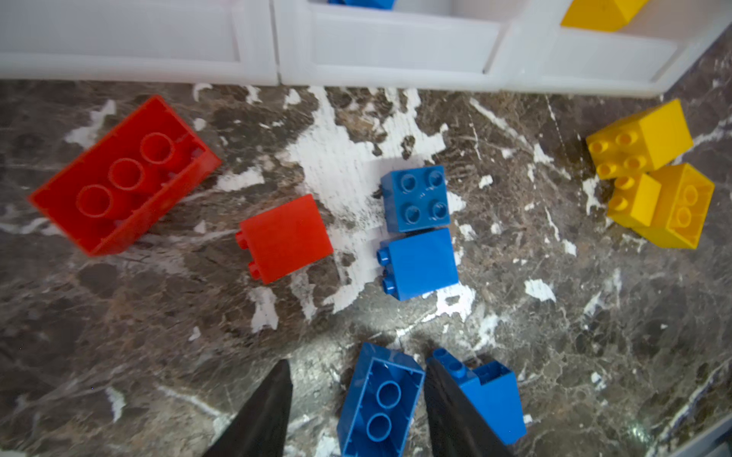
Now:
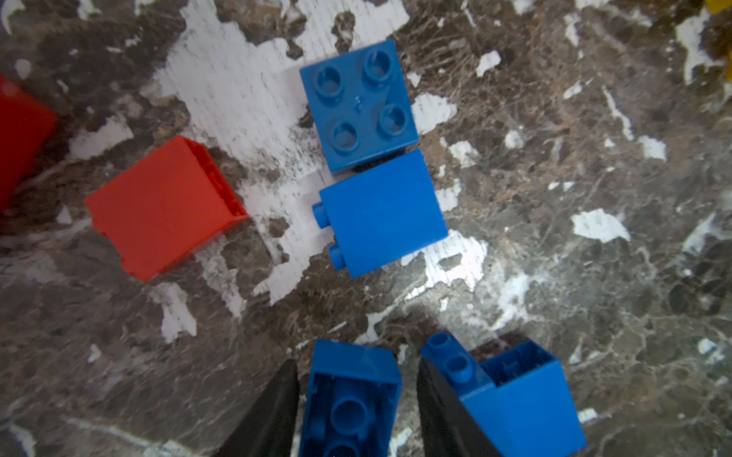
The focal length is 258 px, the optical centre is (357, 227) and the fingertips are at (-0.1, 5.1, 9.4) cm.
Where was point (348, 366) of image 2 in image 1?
[393, 359]
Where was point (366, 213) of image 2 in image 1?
[414, 261]
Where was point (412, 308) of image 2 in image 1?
[425, 328]
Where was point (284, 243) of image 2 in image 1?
[350, 271]
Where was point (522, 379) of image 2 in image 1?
[492, 383]
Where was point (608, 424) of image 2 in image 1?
[538, 427]
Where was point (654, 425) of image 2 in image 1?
[565, 431]
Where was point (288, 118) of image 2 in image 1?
[366, 190]
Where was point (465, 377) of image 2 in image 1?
[461, 374]
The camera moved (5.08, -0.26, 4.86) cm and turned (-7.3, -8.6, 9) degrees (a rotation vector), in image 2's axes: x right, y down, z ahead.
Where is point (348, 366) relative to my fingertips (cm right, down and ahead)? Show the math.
Same point in image 1: (393, 359)
Lens distortion: small
Without the rotation = (393, 359) rotated by (7.3, 8.6, -9) degrees = (448, 314)
Shift in x = 448 - 348 = 100 px
Pixels from centre = 448 - 357 = 91 px
Depth = (focal length * move right - pixels from centre * move ahead) / shift = (258 * 5.08 - 91 * 4.86) / 100 = (1310.64 - 442.26) / 100 = 868.38 / 100 = 8.7 cm
Right of the camera: about -0.3 cm
Down from the camera: about 4.4 cm
Offset = (right, down, depth) - fingertips = (-0.3, 4.4, 8.7) - (-0.1, 5.1, 9.4) = (-0.2, -0.7, -0.7) cm
Between the fingers? yes
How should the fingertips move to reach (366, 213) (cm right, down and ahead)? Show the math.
Same point in image 1: (414, 261)
Lens distortion: small
Without the rotation = (414, 261) rotated by (7.3, 8.6, -9) degrees = (458, 216)
Shift in x = 458 - 366 = 92 px
Pixels from centre = 458 - 357 = 101 px
Depth = (focal length * move right - pixels from centre * move ahead) / shift = (258 * 5.08 - 101 * 4.86) / 92 = (1310.64 - 490.86) / 92 = 819.78 / 92 = 8.9 cm
Right of the camera = (x - centre x) * depth / focal length = (366 - 357) * 8.9 / 258 = 0.3 cm
Down from the camera = (y - centre y) * depth / focal length = (213 - 227) * 8.9 / 258 = -0.5 cm
Offset = (right, down, depth) - fingertips = (0.3, -0.5, 8.9) - (-0.1, 5.1, 9.4) = (0.4, -5.6, -0.5) cm
Between the fingers? no
